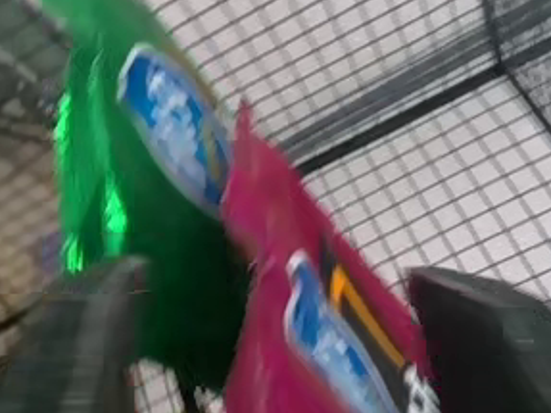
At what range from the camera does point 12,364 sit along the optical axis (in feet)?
0.239

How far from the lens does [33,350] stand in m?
0.073

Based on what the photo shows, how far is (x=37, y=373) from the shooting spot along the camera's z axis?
0.070 metres

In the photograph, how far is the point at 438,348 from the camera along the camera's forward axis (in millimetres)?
95

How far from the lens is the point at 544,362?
0.250 feet

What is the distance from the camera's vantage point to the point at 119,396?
0.242 ft

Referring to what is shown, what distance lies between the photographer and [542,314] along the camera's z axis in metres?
0.087
